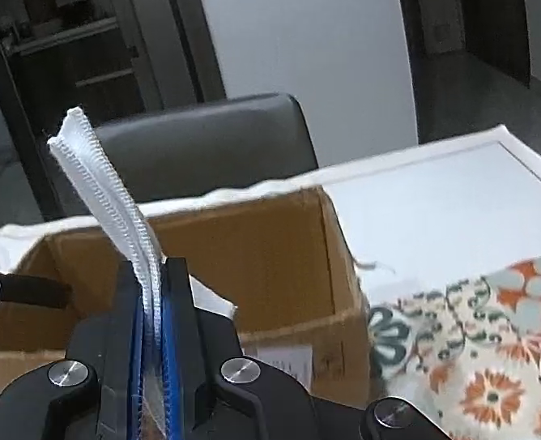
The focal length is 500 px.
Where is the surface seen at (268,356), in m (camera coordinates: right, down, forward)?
(0.001, 0.070, 0.252)

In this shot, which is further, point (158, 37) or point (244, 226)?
point (158, 37)

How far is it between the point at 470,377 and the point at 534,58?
2.67 m

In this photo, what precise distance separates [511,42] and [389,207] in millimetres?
2711

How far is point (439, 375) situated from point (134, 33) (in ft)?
5.11

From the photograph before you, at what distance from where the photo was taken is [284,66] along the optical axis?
145.2cm

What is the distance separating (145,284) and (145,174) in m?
0.67

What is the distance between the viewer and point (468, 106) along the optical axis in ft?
8.51

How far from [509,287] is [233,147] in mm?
450

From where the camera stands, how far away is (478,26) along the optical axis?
3086 millimetres

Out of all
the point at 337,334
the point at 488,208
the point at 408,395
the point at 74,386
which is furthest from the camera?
the point at 488,208

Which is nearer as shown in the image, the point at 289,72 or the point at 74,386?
the point at 74,386

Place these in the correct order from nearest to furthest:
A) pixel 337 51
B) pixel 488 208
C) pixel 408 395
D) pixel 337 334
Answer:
pixel 337 334
pixel 408 395
pixel 488 208
pixel 337 51

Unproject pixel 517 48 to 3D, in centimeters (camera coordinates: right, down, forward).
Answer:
(155.4, -93.9, 265.3)

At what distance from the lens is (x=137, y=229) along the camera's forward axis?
0.11 m

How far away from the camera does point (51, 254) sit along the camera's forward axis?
0.39m

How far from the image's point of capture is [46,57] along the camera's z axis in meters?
3.17

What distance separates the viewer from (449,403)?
354 millimetres

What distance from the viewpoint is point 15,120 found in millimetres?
1568

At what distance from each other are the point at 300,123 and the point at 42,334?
1.621ft

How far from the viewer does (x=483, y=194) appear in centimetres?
58.2

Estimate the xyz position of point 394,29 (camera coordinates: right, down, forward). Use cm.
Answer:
(40.1, -55.4, 141.7)

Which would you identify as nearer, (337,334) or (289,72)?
(337,334)
